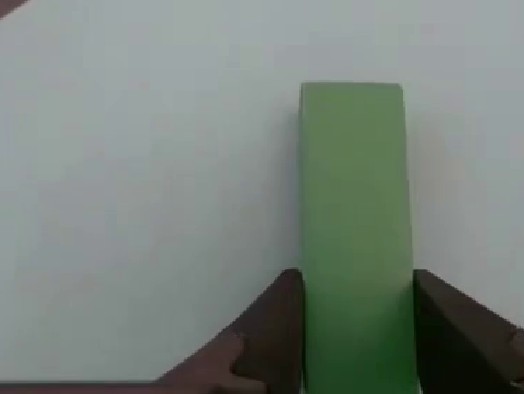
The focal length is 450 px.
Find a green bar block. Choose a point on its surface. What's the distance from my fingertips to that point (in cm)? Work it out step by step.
Where the fingertips would meet: at (353, 287), depth ≈ 10.9 cm
Green bar block: at (356, 203), depth ≈ 9.6 cm
Forward = object depth - fingertip depth = 9.6 - 10.9 = -1.3 cm
Right of the fingertips ≈ -0.1 cm
Down from the fingertips ≈ -2.0 cm
Total distance = √(forward² + right² + down²) = √((-1.3)² + (-0.1)² + (-2.0)²) = 2.4 cm
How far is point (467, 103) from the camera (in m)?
0.114
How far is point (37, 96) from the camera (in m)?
0.110
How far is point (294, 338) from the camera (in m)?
0.077
